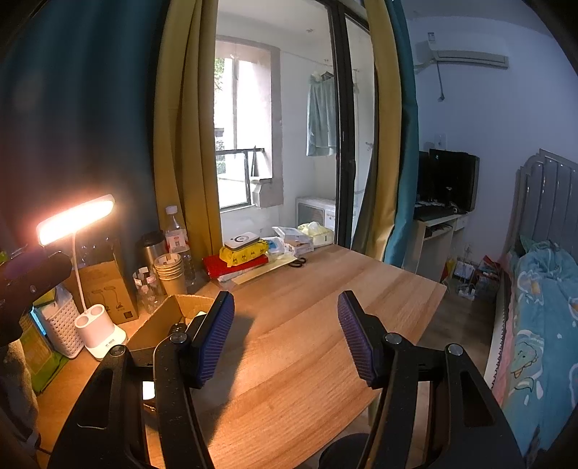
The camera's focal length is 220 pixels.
The depth at the wooden desk seen at (307,325) is 43.6 cm.
The Euclidean distance from the surface at (402,311) to the wooden desk seen at (307,325) measures 22.0 cm.
The estimated distance from the surface at (204,171) to the surface at (270,100) is 188.9 cm.
Looking at the surface at (296,88) and the surface at (402,311), the camera sits closer to the surface at (402,311).
In this image, the depth of the surface at (204,171) is roughly 56.6 cm.
